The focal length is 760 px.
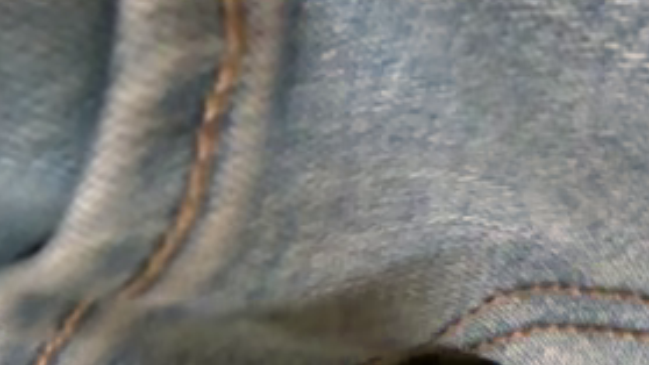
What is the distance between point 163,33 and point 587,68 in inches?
1.88

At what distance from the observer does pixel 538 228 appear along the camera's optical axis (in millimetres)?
94

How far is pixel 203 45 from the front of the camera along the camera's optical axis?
8.6 cm

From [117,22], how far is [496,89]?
0.043 metres

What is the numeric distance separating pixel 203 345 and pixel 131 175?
0.024 meters

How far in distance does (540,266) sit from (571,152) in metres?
0.016

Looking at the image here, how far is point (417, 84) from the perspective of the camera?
3.46 inches

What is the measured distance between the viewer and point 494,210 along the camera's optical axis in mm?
94

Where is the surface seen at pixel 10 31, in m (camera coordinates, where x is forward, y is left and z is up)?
(0.086, 0.033, 0.016)

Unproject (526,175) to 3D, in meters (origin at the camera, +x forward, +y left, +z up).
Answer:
(0.092, -0.025, 0.001)

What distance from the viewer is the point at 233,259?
0.095m

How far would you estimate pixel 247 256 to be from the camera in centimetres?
9.5

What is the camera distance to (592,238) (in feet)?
0.304

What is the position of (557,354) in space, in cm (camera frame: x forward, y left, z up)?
(9.7, -3.0, -2.2)

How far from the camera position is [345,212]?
0.307 feet

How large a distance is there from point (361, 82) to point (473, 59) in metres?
0.013

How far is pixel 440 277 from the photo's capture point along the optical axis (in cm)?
9.6
